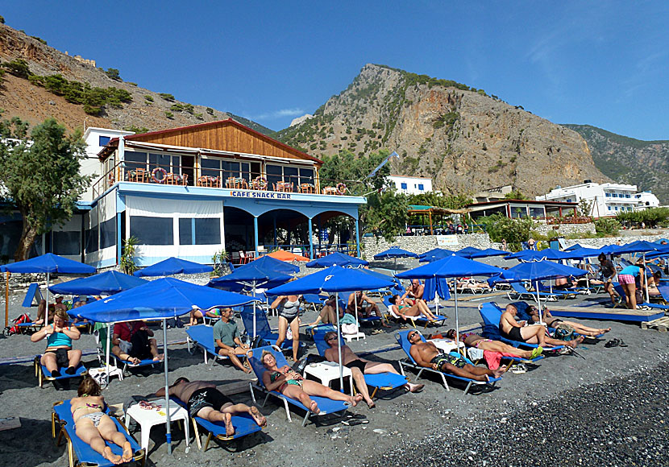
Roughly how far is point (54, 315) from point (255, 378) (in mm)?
3506

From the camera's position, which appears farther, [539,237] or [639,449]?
[539,237]

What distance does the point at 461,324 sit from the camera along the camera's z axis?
10.8m

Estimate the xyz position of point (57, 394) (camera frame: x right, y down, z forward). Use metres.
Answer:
(-3.99, 2.32, 6.01)

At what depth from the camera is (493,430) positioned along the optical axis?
15.2ft

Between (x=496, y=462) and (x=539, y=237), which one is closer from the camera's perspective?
(x=496, y=462)

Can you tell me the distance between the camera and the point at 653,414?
4.93 metres

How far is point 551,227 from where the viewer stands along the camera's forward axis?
40.1m

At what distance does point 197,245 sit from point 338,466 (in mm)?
16926

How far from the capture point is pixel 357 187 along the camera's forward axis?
125ft

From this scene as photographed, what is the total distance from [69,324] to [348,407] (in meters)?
5.21

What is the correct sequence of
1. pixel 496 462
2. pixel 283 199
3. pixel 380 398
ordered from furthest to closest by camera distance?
pixel 283 199 > pixel 380 398 > pixel 496 462

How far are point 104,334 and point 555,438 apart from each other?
676cm

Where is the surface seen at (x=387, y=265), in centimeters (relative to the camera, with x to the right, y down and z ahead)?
(343, 207, 2706)

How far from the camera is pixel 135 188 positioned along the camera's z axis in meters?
18.0

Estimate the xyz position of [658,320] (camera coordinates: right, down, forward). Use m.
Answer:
(7.29, 1.97, 9.36)

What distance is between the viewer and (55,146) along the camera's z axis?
2106 centimetres

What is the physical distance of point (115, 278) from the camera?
26.2ft

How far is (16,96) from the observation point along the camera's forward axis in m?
61.4

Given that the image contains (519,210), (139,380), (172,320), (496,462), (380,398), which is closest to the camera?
(496,462)

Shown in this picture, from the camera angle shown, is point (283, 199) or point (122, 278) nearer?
point (122, 278)

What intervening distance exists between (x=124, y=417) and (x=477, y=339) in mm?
5363

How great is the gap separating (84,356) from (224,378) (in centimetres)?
350
